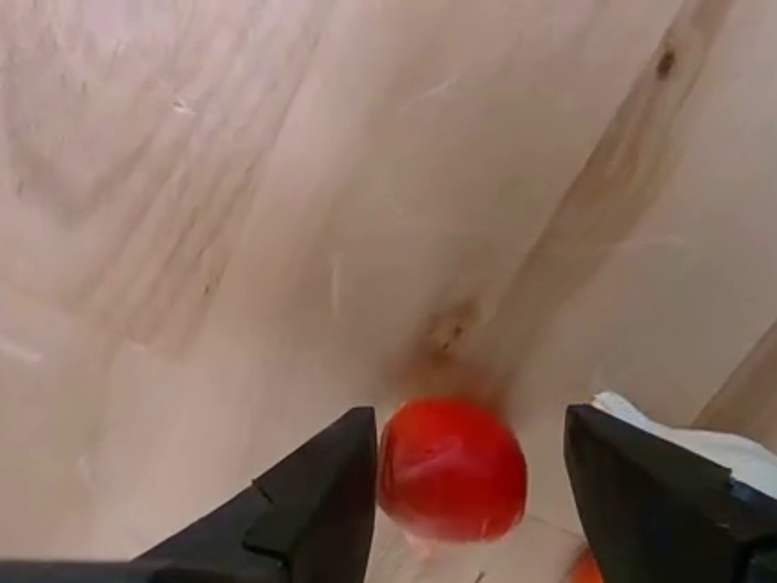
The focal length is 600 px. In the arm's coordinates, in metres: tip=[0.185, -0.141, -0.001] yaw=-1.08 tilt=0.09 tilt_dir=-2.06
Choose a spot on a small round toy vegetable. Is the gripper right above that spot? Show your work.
Small round toy vegetable: pixel (450, 450)
Where the gripper would land: (467, 437)
Offset right in the image ≈ -0.004 m
Offset up in the image ≈ 0.003 m
Image right, in the arm's axes = (cos(yaw), sin(yaw)) = (cos(-1.08), sin(-1.08)) = (0.471, -0.882)
Image up, in the arm's axes = (-sin(yaw), cos(yaw)) = (0.882, 0.471)
Move = offset right * image right + offset up * image up = -0.004 * (0.471, -0.882) + 0.003 * (0.882, 0.471) = (0.001, 0.005) m
New position = tip + move = (0.185, -0.141) + (0.001, 0.005) = (0.186, -0.136) m
Length of the move = sqrt(0.001^2 + 0.005^2) = 0.005 m
Lined up (within 0.02 m)? 0.005 < 0.02, so yes
